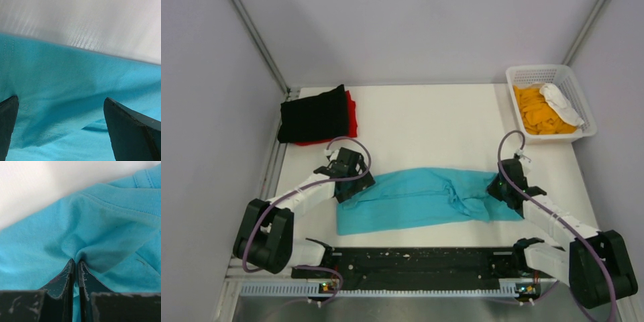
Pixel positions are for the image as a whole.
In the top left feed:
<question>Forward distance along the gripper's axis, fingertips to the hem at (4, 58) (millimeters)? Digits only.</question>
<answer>20</answer>
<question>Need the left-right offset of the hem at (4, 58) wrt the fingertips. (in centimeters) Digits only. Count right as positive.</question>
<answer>-5.0</answer>
